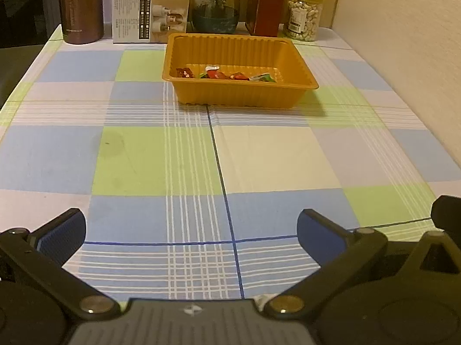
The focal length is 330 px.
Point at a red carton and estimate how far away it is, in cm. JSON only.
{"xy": [264, 6], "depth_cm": 75.8}
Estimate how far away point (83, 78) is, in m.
0.63
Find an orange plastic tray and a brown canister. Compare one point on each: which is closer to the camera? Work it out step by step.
Orange plastic tray: pixel (305, 77), depth ≈ 56.5 cm
Brown canister: pixel (81, 4), depth ≈ 69.7 cm
Depths: 56.5 < 69.7
Closer: orange plastic tray
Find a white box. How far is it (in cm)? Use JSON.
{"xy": [151, 10], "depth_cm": 72.1}
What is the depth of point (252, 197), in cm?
41.7
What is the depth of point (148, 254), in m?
0.34
